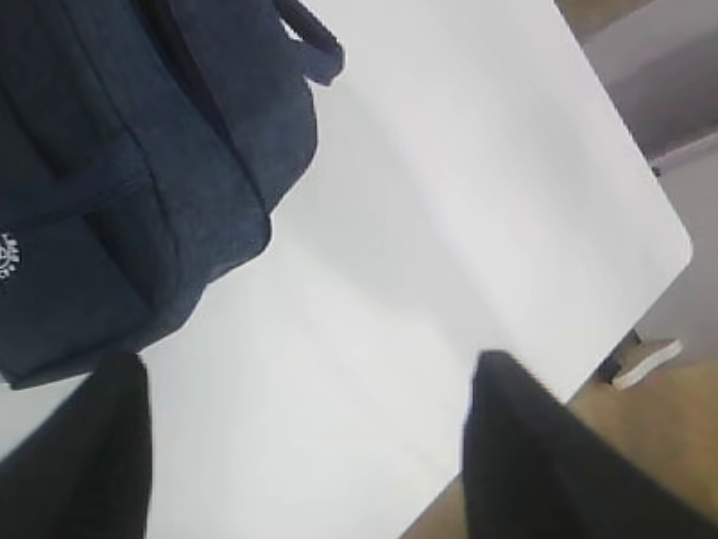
the lunch bag seen at column 27, row 70 depth (from camera) - 30.7 cm
the surface at column 255, row 355 camera depth - 52.2 cm
estimated depth of the surface at column 27, row 249 - 34.9 cm
the surface at column 138, row 321 depth - 34.9 cm
